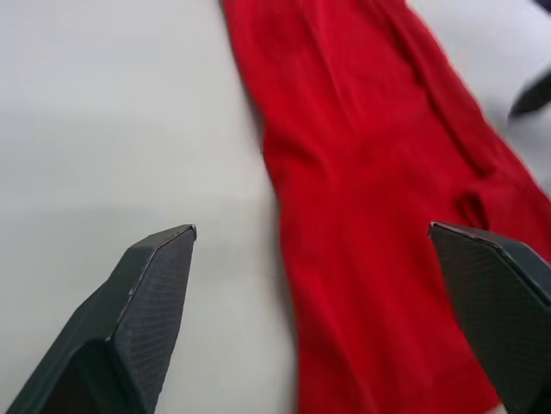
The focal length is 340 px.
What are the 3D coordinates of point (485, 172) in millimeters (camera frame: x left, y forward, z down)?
(-144, 230, -23)

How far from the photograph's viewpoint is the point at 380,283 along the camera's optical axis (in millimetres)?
158

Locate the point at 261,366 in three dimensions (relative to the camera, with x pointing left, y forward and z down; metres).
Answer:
(0.005, 0.128, 0.061)

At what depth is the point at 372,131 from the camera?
21.2cm

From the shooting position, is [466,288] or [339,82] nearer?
[466,288]

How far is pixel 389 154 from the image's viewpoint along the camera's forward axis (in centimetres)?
21.2

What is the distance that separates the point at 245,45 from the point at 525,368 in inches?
8.58

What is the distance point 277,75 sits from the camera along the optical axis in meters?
0.21

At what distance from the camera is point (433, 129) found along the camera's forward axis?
24.3 centimetres

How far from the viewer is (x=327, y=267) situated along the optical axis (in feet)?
0.51

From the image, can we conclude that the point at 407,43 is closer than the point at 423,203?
No

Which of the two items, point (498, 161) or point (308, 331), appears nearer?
point (308, 331)

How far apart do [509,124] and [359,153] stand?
0.19m

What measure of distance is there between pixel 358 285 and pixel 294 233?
0.04 m

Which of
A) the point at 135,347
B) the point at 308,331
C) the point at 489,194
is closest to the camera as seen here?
the point at 135,347

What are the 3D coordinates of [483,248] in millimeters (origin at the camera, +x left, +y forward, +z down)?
(-46, 74, 9)

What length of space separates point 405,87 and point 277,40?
0.11 meters

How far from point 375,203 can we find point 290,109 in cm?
6.9

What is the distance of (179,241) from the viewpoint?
0.286 ft

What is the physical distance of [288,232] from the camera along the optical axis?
15.6 cm

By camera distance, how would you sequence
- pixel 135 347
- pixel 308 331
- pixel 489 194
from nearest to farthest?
pixel 135 347
pixel 308 331
pixel 489 194

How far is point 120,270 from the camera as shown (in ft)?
0.22

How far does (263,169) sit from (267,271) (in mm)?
58
